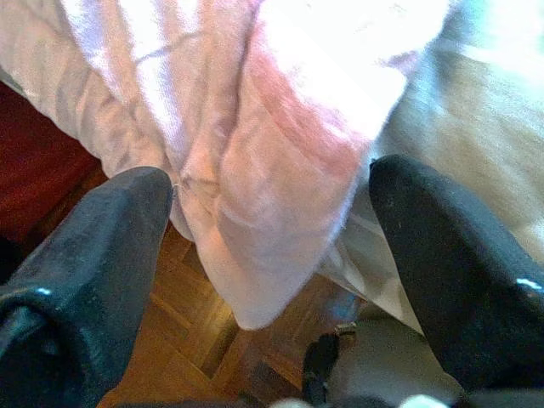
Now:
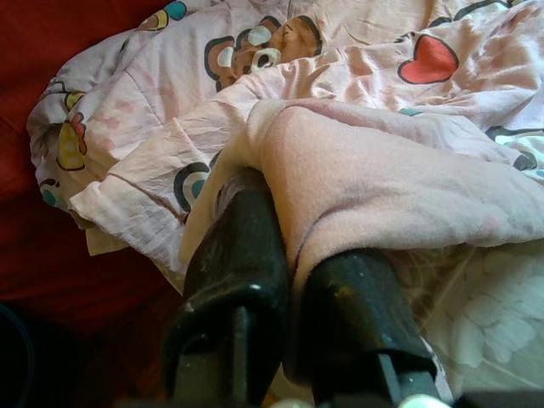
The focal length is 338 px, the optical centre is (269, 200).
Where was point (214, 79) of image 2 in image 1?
out of view
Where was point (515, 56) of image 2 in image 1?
out of view
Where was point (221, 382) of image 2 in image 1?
on the gripper
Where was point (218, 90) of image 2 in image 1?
out of view
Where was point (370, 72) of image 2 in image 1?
out of view
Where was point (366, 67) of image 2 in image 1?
out of view
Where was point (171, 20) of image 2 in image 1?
out of view
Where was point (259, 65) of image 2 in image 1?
out of view
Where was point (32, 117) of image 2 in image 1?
out of view
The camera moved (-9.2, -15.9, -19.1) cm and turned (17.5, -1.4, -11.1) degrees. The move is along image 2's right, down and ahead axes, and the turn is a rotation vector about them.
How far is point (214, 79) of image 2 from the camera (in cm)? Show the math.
Match in image 1: out of view, so can't triangulate
Depth ≈ 50.6 cm
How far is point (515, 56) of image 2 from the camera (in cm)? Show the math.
Match in image 1: out of view, so can't triangulate
Depth ≈ 36.7 cm
